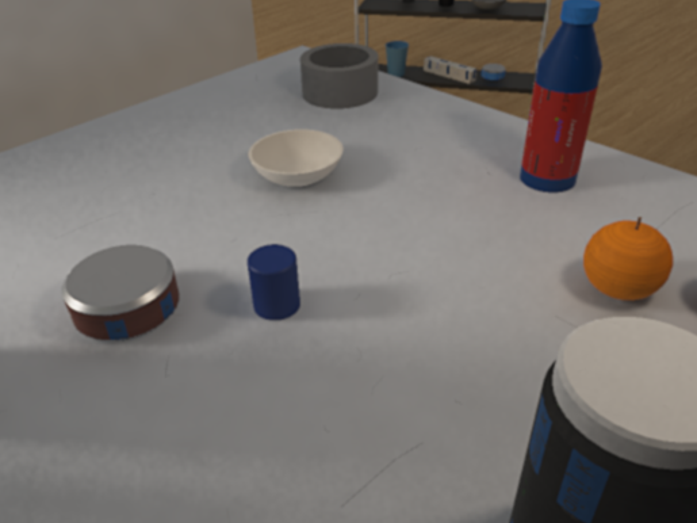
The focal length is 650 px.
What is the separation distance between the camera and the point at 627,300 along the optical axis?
1.640ft

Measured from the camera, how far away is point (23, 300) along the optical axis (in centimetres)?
52.3

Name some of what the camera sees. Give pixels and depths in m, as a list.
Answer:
- bottle (563, 100): 0.581 m
- cylinder (274, 282): 0.473 m
- can (121, 293): 0.473 m
- jar (623, 462): 0.246 m

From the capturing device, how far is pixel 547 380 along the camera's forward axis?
0.283 m

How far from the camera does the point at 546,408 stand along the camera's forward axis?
0.272 metres

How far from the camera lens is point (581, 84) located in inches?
22.50

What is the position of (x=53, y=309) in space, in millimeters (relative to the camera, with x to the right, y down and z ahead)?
(-240, 39, 513)

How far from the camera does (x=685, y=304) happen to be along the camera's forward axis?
0.505 metres

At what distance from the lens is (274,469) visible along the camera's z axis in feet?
1.283

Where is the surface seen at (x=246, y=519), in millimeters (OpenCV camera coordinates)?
(-58, 147, 365)

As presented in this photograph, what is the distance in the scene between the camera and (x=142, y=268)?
1.627ft

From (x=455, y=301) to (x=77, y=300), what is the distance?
0.287 m
